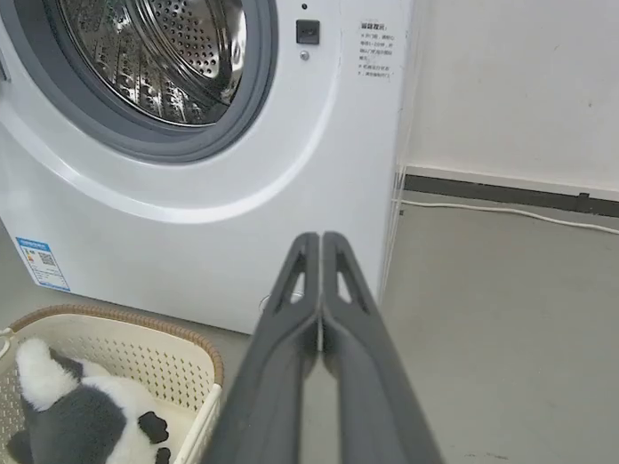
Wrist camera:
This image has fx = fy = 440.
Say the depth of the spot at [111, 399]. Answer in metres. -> 0.492 m or so.
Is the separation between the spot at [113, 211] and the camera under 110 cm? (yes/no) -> Yes
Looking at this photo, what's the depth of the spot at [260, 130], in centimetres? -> Roughly 48.1 cm.
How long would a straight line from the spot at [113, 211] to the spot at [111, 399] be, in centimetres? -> 24.6 cm
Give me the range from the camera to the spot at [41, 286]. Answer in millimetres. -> Its depth is about 775 mm.
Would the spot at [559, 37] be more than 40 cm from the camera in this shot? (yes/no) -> Yes
